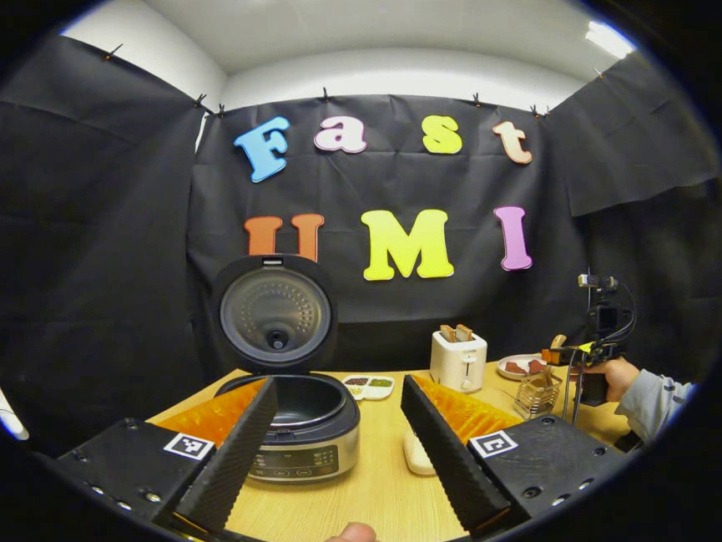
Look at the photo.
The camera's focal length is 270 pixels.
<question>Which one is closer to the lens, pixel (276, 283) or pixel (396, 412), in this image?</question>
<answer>pixel (276, 283)</answer>
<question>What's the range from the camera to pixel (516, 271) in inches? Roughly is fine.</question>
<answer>39 in</answer>
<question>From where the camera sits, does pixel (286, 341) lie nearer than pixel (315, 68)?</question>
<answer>yep</answer>
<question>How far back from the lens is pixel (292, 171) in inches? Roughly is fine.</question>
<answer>40 in</answer>
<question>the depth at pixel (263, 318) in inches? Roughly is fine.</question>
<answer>17 in</answer>
